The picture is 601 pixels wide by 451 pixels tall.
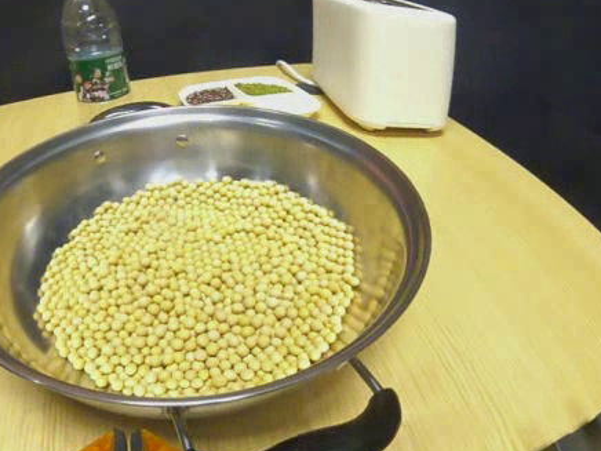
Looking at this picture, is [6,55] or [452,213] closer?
[452,213]

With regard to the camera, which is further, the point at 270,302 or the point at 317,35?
the point at 317,35

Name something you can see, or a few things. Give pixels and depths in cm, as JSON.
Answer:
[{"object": "pot", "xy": [192, 251], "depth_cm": 25.7}]

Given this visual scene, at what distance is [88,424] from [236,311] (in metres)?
0.099

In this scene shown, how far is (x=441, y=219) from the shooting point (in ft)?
1.132

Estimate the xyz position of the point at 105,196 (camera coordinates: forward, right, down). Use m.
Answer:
(0.285, -0.135, -0.024)

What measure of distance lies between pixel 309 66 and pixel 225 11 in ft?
0.576

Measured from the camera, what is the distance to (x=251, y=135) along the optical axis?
1.017ft

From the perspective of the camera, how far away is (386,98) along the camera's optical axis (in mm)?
442

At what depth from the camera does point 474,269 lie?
0.297 meters

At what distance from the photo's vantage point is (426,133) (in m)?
0.491

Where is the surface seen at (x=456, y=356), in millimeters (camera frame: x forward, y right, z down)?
(231, 95, 78)

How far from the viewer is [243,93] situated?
54.5cm

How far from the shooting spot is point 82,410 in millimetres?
173

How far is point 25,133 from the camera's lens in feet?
1.503

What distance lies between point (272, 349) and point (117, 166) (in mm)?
185

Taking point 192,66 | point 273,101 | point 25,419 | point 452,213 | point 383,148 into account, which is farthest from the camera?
point 192,66

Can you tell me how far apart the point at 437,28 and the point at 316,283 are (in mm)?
335
